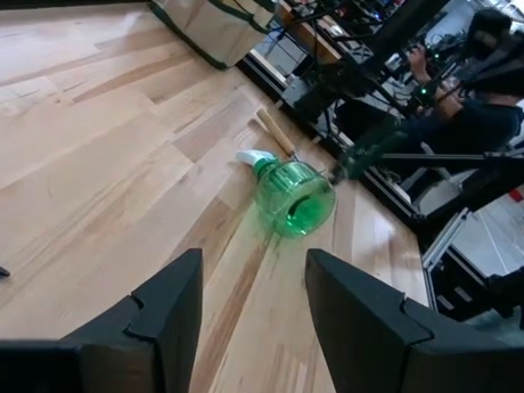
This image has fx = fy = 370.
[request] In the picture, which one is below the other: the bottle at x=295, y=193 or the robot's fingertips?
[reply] In the picture, the robot's fingertips are below the bottle at x=295, y=193.
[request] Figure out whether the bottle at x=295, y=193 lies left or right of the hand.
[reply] Going by the photo, right.
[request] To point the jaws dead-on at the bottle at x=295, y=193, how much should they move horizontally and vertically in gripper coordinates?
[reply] Go 7.3 centimeters right and 7.4 centimeters down.
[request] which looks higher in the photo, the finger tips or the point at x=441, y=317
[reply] In the photo, the finger tips appear higher than the point at x=441, y=317.
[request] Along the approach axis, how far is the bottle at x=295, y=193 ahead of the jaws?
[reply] I'd say 30.4 centimeters.
